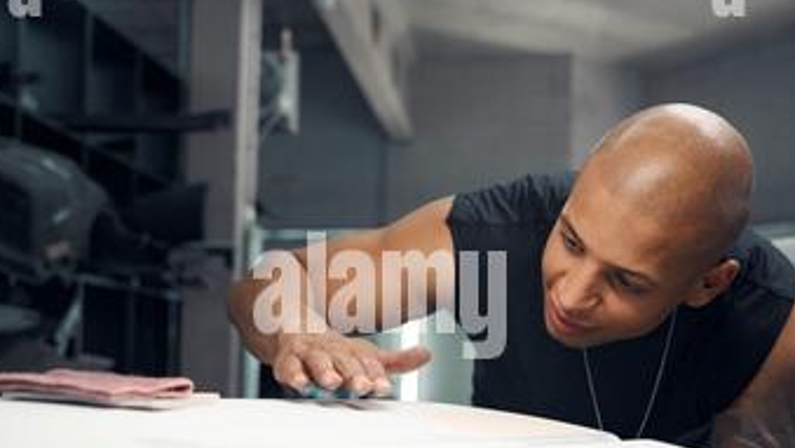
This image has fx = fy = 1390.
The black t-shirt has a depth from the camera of 5.7 feet.
